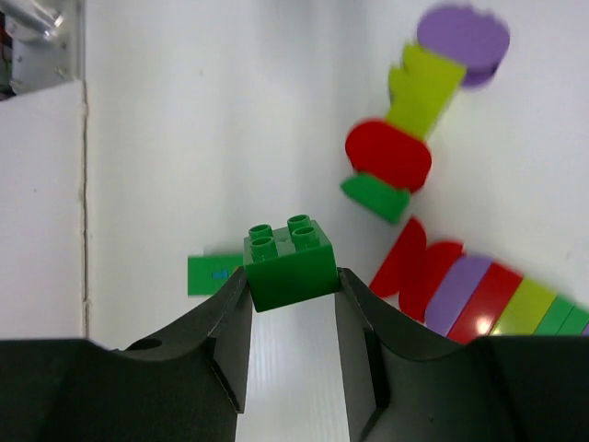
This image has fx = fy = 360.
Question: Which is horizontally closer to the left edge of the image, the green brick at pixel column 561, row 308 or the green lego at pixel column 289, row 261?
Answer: the green lego

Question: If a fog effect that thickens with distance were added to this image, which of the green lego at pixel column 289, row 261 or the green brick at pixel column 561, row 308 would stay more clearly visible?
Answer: the green lego

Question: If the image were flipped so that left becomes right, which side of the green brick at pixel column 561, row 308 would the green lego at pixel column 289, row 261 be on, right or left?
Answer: right

